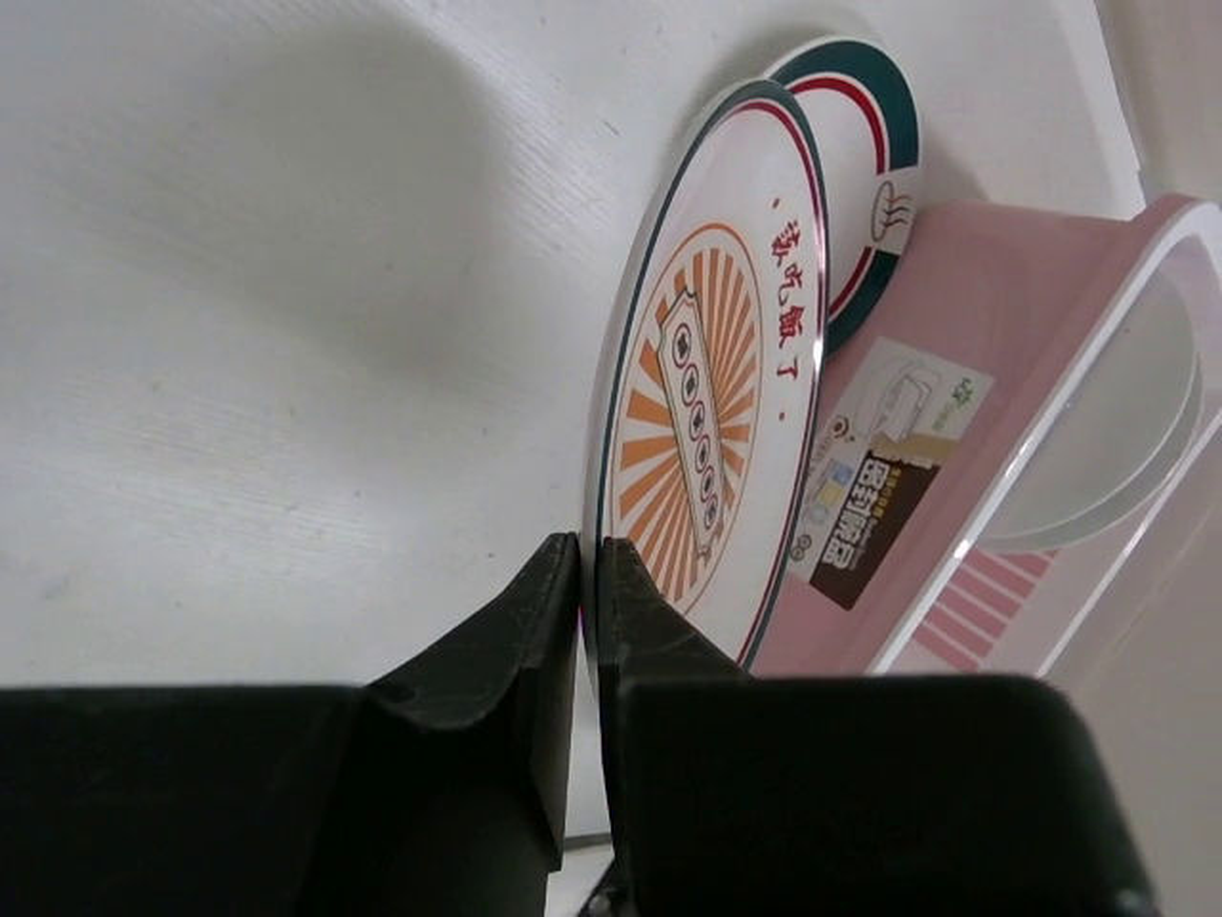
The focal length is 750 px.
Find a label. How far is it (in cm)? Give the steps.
Location: (898, 425)
Edge pixels: (798, 574), (939, 358)
Apparent size = √((939 − 798)² + (574 − 358)²) = 258 px
Actual size ≈ 14.6 cm
Depth = focal length × actual size / apparent size = 750 × 14.6 / 258 = 42.4 cm
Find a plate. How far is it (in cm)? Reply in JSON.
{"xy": [850, 90], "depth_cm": 37.8}
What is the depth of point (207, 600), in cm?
30.9
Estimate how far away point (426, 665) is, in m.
0.08
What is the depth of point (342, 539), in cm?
33.4
